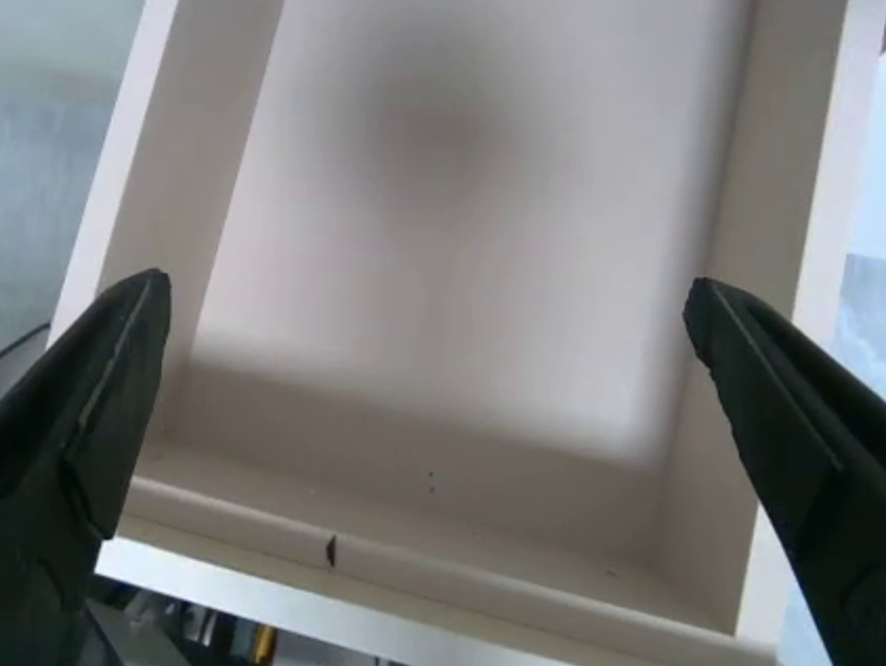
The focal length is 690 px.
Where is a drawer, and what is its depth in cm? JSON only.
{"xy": [458, 135], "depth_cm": 46.7}
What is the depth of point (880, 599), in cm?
7.5
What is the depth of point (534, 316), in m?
0.449
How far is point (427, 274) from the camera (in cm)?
46.1
